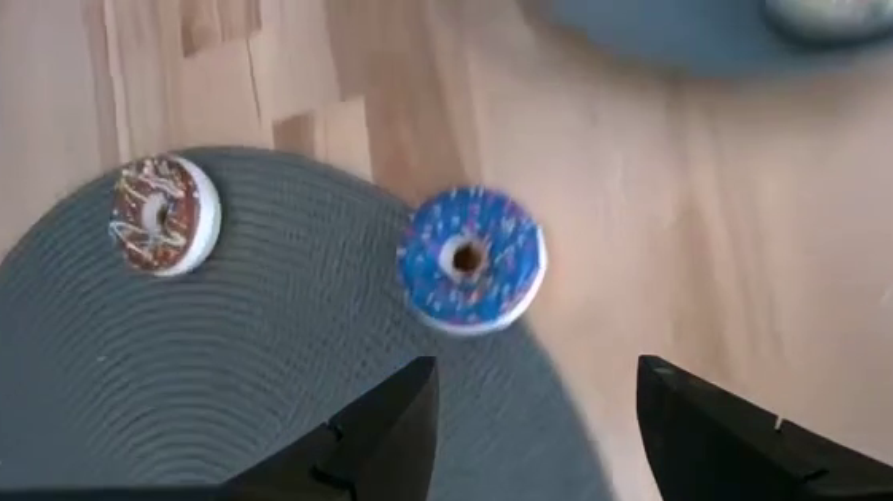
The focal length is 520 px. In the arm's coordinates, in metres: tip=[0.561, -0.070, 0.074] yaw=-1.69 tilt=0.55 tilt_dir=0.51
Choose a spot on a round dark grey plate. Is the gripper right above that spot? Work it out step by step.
Round dark grey plate: at (155, 379)
Where the gripper would land: (598, 360)
Offset right in the picture ≈ -0.194 m
Offset up in the picture ≈ -0.013 m
Picture right, in the arm's axes = (cos(yaw), sin(yaw)) = (cos(-1.69), sin(-1.69)) = (-0.119, -0.993)
Picture up, in the arm's axes = (-sin(yaw), cos(yaw)) = (0.993, -0.119)
Move = offset right × picture right + offset up × picture up = -0.194 × (-0.119, -0.993) + (-0.013) × (0.993, -0.119) = (0.010, 0.194) m
Target = tip + move = (0.561, -0.070) + (0.010, 0.194) = (0.571, 0.124) m
Length of the move = √(0.010² + 0.194²) = 0.194 m
Lined up (within 0.02 m)? 0.194 ≥ 0.02, so no
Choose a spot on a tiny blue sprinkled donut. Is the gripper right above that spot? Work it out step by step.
Tiny blue sprinkled donut: at (473, 247)
Where the gripper would land: (598, 360)
Offset right in the picture ≈ -0.038 m
Offset up in the picture ≈ 0.037 m
Picture right, in the arm's axes = (cos(yaw), sin(yaw)) = (cos(-1.69), sin(-1.69)) = (-0.119, -0.993)
Picture up, in the arm's axes = (-sin(yaw), cos(yaw)) = (0.993, -0.119)
Move = offset right × picture right + offset up × picture up = -0.038 × (-0.119, -0.993) + 0.037 × (0.993, -0.119) = (0.041, 0.033) m
Target = tip + move = (0.561, -0.070) + (0.041, 0.033) = (0.602, -0.037) m
Length of the move = √(0.041² + 0.033²) = 0.053 m
Lined up (within 0.02 m)? 0.053 ≥ 0.02, so no
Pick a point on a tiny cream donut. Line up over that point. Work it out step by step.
Tiny cream donut: at (164, 213)
Where the gripper would land: (598, 360)
Offset right in the picture ≈ -0.168 m
Offset up in the picture ≈ 0.055 m
Picture right, in the arm's axes = (cos(yaw), sin(yaw)) = (cos(-1.69), sin(-1.69)) = (-0.119, -0.993)
Picture up, in the arm's axes = (-sin(yaw), cos(yaw)) = (0.993, -0.119)
Move = offset right × picture right + offset up × picture up = -0.168 × (-0.119, -0.993) + 0.055 × (0.993, -0.119) = (0.075, 0.160) m
Target = tip + move = (0.561, -0.070) + (0.075, 0.160) = (0.636, 0.090) m
Length of the move = √(0.075² + 0.160²) = 0.177 m
Lined up before the move (within 0.02 m)? 0.177 ≥ 0.02, so no
